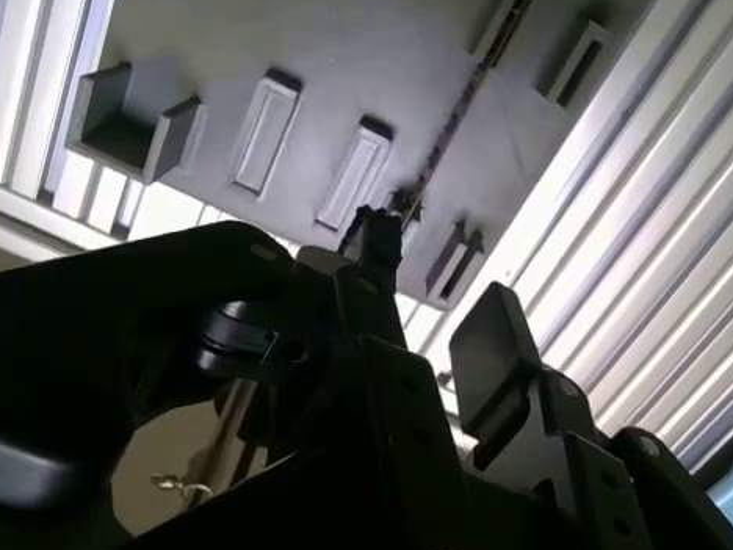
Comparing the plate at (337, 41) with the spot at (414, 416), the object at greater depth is the plate at (337, 41).
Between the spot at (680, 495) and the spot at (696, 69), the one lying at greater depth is the spot at (696, 69).
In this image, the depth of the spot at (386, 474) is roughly 7.1 centimeters.
